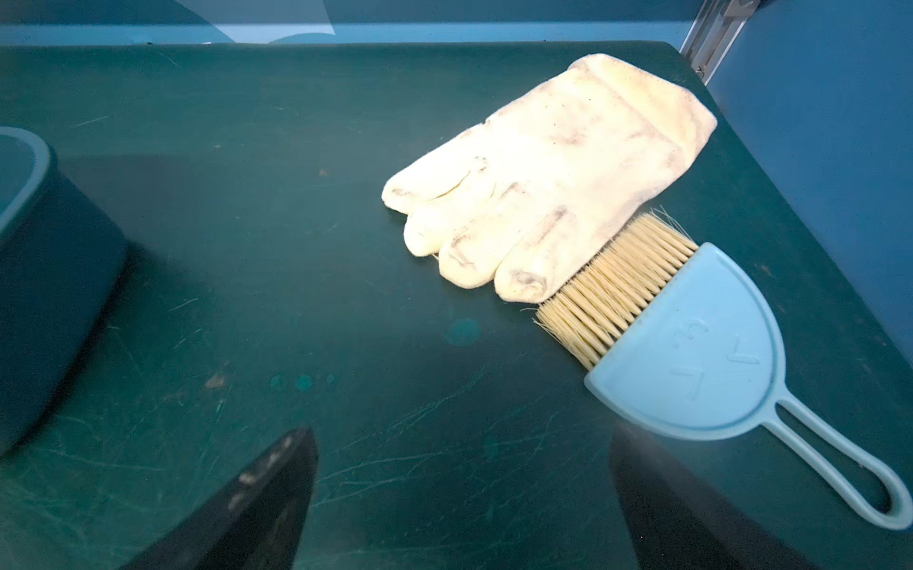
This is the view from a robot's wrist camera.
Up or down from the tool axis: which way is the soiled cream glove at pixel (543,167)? Up
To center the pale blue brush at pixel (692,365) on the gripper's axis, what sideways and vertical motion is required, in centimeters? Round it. Right 12 centimeters / down 3 centimeters
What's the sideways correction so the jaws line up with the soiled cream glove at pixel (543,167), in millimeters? Right 60 millimeters
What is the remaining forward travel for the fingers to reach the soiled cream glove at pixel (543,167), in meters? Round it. About 0.19 meters
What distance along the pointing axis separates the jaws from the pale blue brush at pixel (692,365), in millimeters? About 71 millimeters
